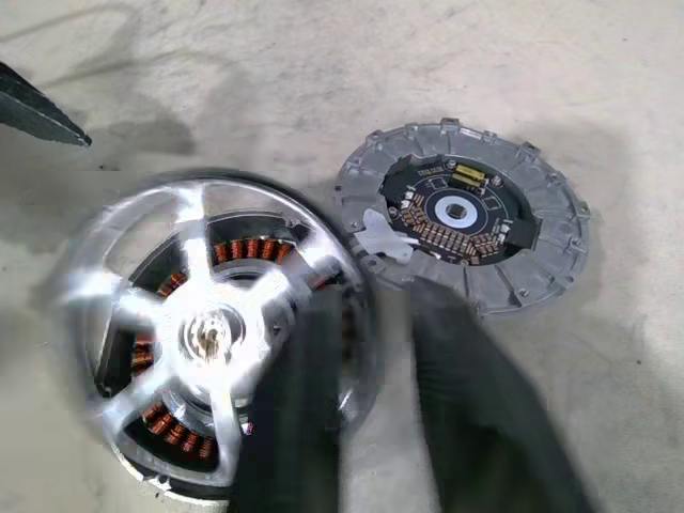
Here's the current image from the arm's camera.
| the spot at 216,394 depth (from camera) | 0.111 meters |
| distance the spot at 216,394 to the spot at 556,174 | 0.139 meters |
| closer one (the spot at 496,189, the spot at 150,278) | the spot at 150,278 |
